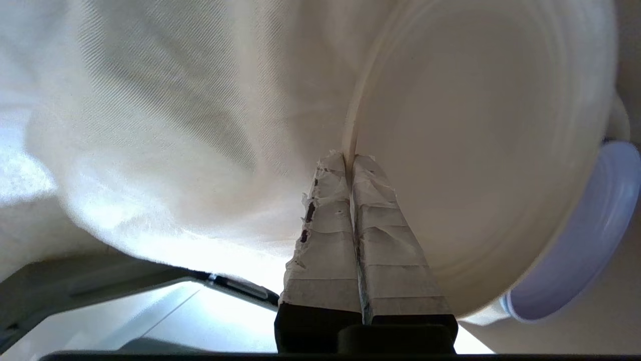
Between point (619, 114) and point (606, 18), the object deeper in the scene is point (619, 114).
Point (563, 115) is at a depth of 8 inches.
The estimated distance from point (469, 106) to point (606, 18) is 3 inches.
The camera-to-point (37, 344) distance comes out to 14 inches.
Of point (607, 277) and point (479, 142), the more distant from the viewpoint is point (607, 277).
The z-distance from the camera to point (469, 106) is 8 inches.
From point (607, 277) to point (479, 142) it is 14 inches.
